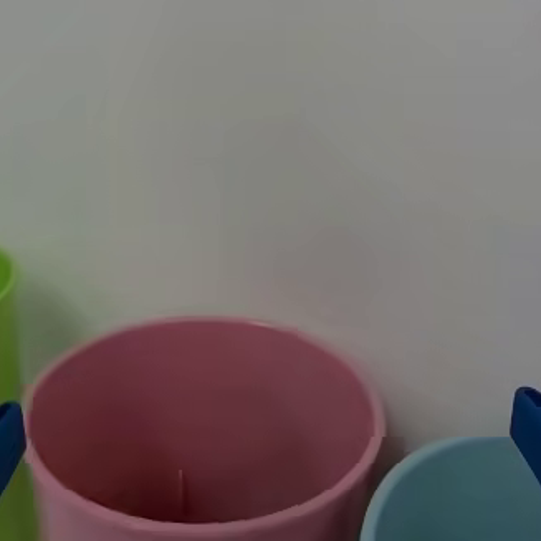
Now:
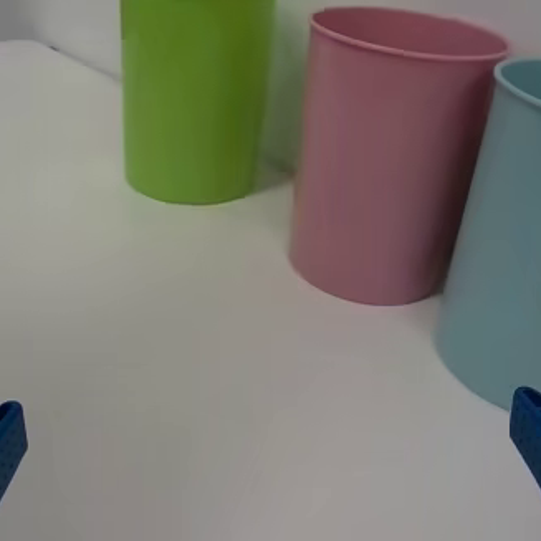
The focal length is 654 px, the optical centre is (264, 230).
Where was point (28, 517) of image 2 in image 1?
out of view
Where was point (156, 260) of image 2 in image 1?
out of view
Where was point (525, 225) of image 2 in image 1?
out of view
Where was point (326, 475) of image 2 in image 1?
out of view
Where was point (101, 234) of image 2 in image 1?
out of view
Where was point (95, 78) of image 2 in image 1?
out of view
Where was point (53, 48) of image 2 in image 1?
out of view
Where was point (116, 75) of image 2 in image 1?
out of view
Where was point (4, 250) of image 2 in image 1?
out of view
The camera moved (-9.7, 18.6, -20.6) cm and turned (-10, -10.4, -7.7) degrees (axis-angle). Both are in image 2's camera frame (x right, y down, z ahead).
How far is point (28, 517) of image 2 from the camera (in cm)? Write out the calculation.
Same point in image 1: out of view, so can't triangulate
Depth by eye ≈ 35.6 cm
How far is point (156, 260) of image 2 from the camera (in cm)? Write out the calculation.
Same point in image 1: out of view, so can't triangulate
Depth by eye ≈ 58.9 cm
